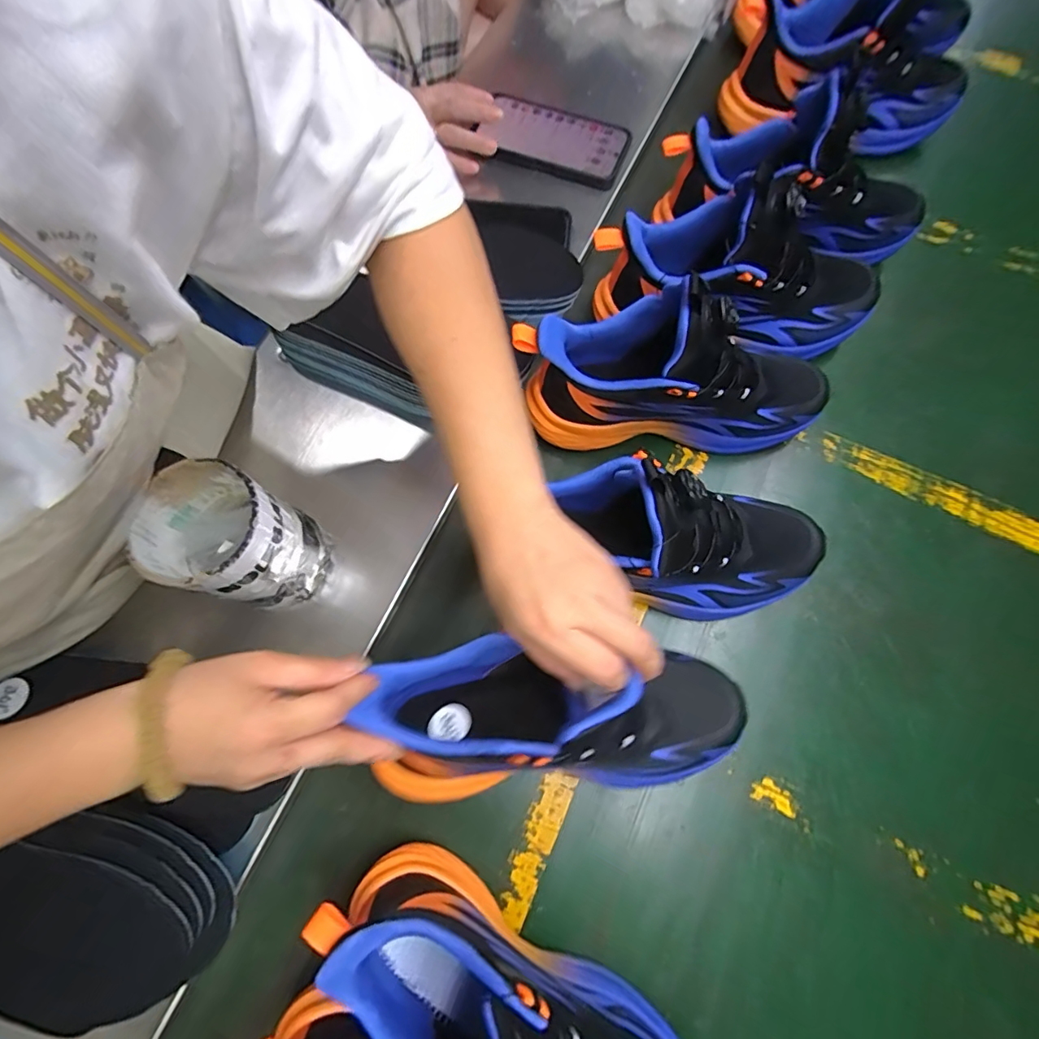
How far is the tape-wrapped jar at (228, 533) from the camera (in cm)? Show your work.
Edge pixels: (135, 513), (331, 555)
Real span parallel to the image plane ≈ 14.4 cm
Span in the image = √((331 − 135)² + (555 − 513)²) = 200 px
Focal length ≈ 520 px
Depth = focal length × real span ÷ span in the image = 520 × 14.4 ÷ 200 = 37.4 cm
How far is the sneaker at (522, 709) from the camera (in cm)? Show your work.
Edge pixels: (346, 724), (743, 694)
Real span parallel to the image plane ≈ 25.8 cm
Span in the image = √((743 − 346)² + (724 − 694)²) = 398 px
Depth = focal length × real span ÷ span in the image = 520 × 25.8 ÷ 398 = 33.7 cm
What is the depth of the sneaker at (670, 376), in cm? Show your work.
Edge pixels: (538, 436), (816, 366)
Real span parallel to the image plane ≈ 23.5 cm
Span in the image = √((816 − 538)² + (436 − 366)²) = 287 px
Depth = focal length × real span ÷ span in the image = 520 × 23.5 ÷ 287 = 42.6 cm
